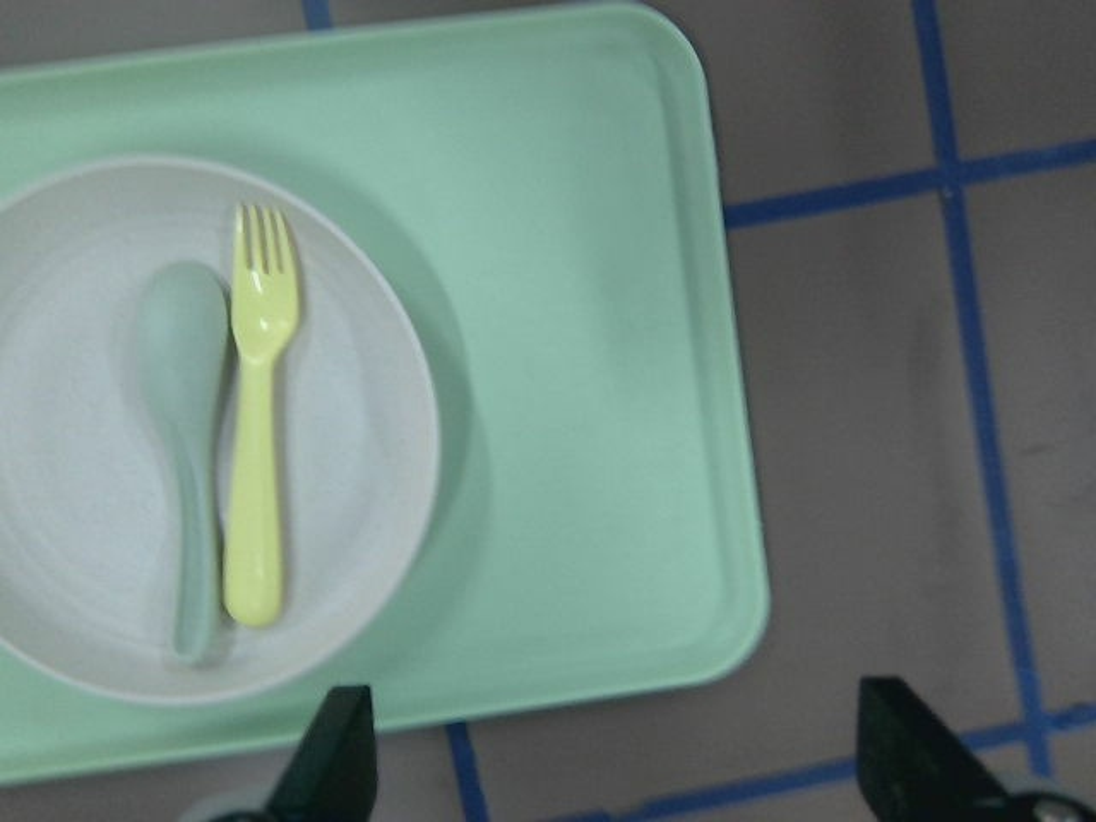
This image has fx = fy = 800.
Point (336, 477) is 0 mm above the table.
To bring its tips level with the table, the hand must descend 167 mm.
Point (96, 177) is 27 mm above the table.
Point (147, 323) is 16 mm above the table.
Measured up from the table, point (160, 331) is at 17 mm.
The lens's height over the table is 322 mm.
